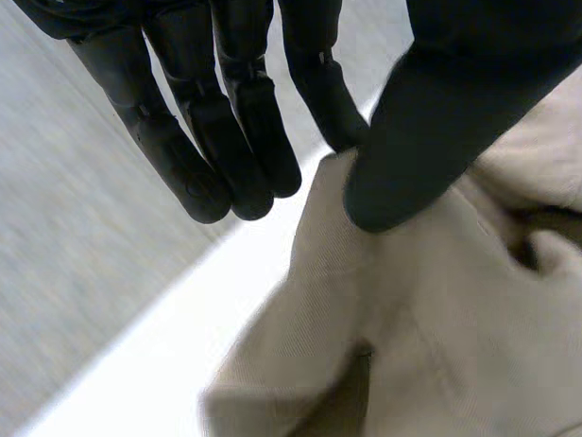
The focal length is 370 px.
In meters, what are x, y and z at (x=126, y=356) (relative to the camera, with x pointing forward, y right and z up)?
(0.525, -0.235, -0.196)

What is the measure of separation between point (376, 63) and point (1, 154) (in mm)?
755

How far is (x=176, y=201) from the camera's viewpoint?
2.100 ft

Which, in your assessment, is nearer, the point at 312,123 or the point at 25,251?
the point at 25,251

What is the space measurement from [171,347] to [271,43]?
0.588 metres

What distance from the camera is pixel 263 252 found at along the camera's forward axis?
1.757 ft

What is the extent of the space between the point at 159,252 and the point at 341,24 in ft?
2.037

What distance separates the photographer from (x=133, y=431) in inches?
15.08

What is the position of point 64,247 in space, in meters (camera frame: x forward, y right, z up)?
(0.557, -0.340, -0.043)

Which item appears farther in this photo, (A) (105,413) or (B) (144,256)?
(B) (144,256)

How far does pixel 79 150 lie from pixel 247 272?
12.63 inches

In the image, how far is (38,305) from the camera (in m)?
0.540

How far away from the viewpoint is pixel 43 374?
540mm

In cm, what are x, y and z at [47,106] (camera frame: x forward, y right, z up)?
(54.8, -35.7, 16.4)

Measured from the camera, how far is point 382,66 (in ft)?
2.903

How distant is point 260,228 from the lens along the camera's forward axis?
2.015 ft

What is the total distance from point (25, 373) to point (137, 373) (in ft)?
0.637

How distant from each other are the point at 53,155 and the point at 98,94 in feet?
0.385

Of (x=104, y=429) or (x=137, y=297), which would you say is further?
(x=137, y=297)

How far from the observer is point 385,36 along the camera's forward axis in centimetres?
89.1

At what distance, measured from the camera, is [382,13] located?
2.889 feet
